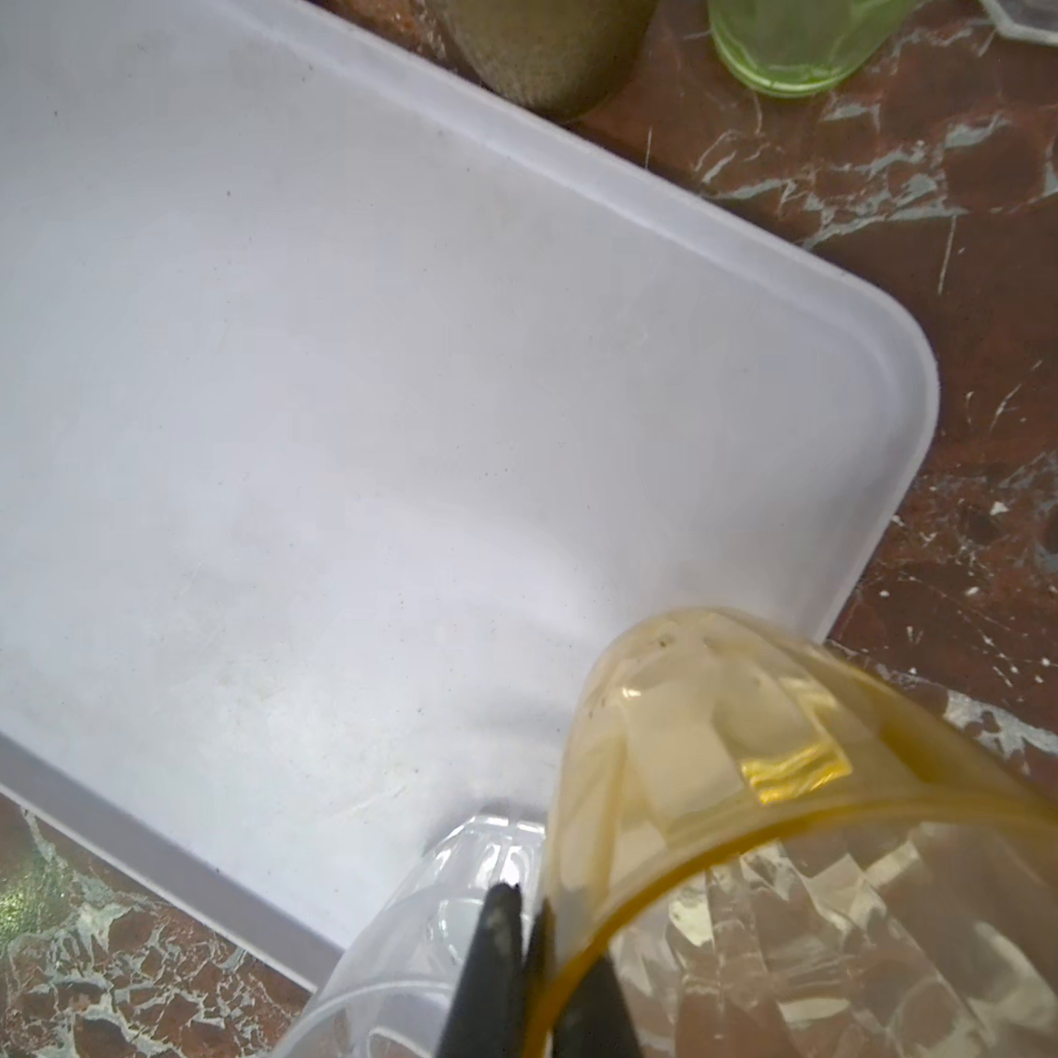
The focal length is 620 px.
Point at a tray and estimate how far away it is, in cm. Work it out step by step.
Pixel: (253, 397)
Edge pixels: (75, 836), (458, 80)
Apparent span = sqrt((458 - 75)**2 + (836 - 80)**2) = 847 px
True span ~ 27.2 cm
Distance from the camera = focal length * true span / apparent span = 620 * 27.2 / 847 = 19.9 cm
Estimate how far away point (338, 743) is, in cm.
22.0
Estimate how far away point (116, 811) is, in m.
0.232
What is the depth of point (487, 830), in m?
0.213
